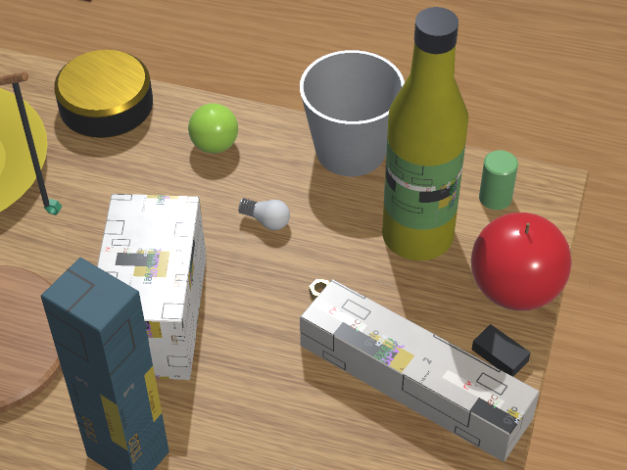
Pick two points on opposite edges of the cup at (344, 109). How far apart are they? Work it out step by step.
Actual size ≈ 10.6 cm
Opposite edges: (329, 171), (360, 51)
Apparent size = √((360 - 329)² + (171 - 51)²) = 124 px
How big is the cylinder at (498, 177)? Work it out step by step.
Actual size ≈ 5.0 cm
Opposite edges: (493, 208), (503, 151)
Apparent size = √((503 - 493)² + (208 - 151)²) = 58 px
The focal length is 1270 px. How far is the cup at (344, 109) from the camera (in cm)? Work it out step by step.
Depth = focal length · actual size / apparent size = 1270 · 10.6 / 124 = 108.6 cm
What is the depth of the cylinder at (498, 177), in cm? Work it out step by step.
Depth = focal length · actual size / apparent size = 1270 · 5.0 / 58 = 109.5 cm
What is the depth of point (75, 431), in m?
0.944
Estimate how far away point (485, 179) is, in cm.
105.6
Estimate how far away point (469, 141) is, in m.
2.167
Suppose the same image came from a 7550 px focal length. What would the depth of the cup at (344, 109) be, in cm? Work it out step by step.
Depth = focal length · actual size / apparent size = 7550 · 10.6 / 124 = 645.4 cm
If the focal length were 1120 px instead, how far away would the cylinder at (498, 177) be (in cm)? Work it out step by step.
Depth = focal length · actual size / apparent size = 1120 · 5.0 / 58 = 96.6 cm
